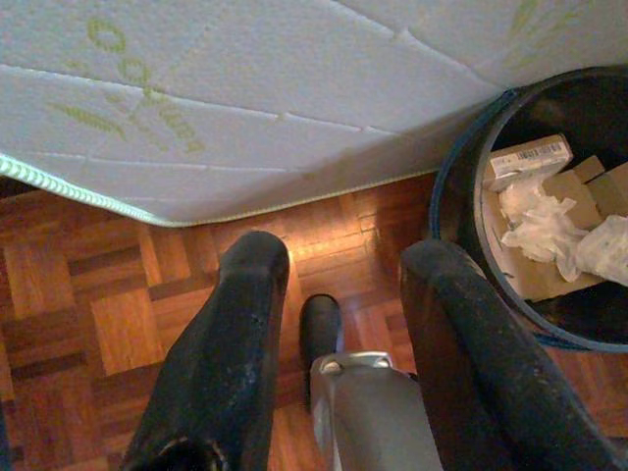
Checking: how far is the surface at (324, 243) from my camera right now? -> 65.1 centimetres
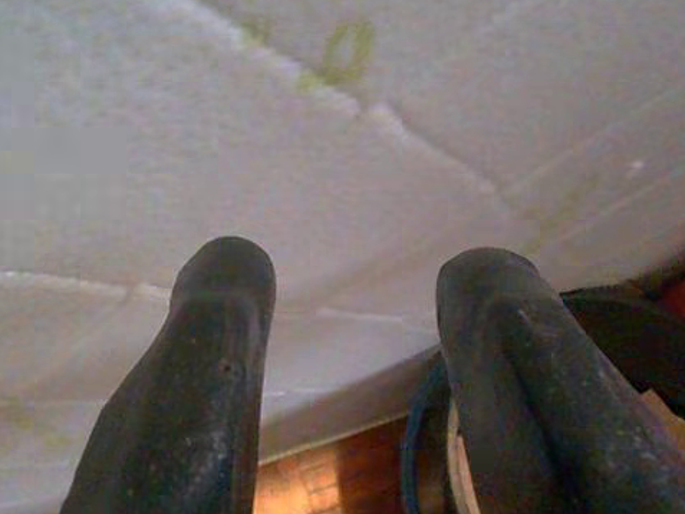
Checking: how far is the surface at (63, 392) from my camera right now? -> 26.1 centimetres
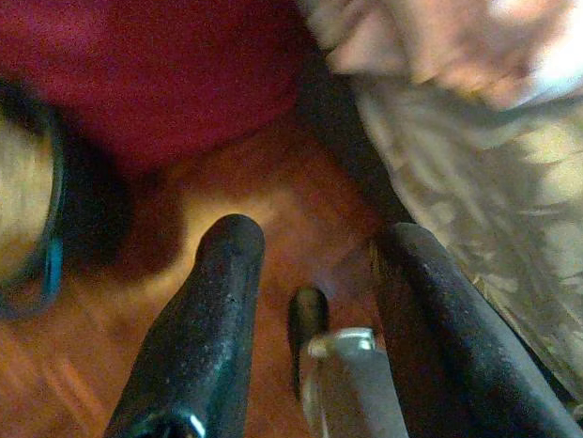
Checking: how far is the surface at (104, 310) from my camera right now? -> 60.8 centimetres
